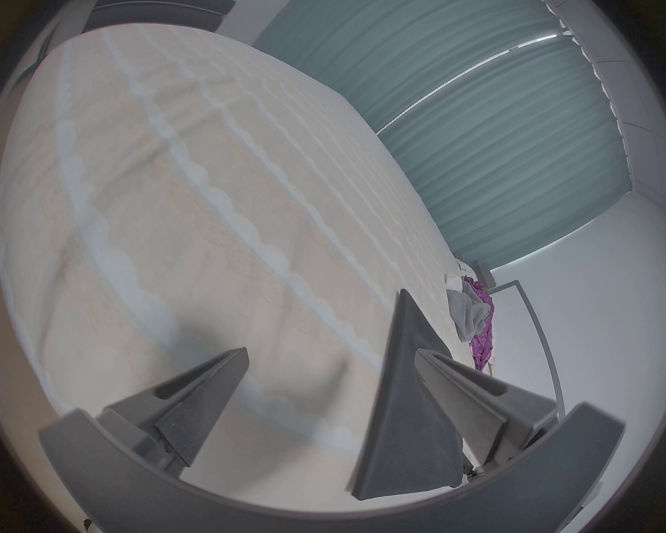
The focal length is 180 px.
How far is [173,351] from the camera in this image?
0.062 metres

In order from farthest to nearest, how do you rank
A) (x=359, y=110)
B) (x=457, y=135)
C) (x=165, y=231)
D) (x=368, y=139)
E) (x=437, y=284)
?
(x=359, y=110), (x=457, y=135), (x=368, y=139), (x=437, y=284), (x=165, y=231)

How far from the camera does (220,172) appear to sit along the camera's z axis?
11.9cm

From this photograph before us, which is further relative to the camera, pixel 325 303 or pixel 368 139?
pixel 368 139

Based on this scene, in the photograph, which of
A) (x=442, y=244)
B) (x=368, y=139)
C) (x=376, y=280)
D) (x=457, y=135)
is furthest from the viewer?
(x=457, y=135)

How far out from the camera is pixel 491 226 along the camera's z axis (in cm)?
132.0

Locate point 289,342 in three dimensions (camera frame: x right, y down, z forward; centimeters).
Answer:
(-2.8, 4.8, 11.0)

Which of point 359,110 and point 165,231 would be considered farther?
point 359,110

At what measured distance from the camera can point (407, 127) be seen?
116.0 centimetres

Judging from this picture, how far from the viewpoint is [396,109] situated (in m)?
1.106

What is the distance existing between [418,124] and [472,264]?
1.409 metres

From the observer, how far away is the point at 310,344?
121mm

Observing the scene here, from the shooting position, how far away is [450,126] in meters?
1.030

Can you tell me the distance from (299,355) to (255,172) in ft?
0.509

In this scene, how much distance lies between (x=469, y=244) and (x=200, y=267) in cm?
199.1

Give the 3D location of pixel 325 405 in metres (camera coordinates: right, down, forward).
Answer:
(-0.005, 0.094, 0.106)

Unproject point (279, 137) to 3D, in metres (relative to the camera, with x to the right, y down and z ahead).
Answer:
(-0.067, -0.162, 0.195)

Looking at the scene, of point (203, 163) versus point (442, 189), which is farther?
point (442, 189)

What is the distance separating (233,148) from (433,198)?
1.662m

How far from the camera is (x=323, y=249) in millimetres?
173

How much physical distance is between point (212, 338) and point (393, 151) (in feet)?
5.475

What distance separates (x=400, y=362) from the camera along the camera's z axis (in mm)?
172

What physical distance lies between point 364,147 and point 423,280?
434 millimetres
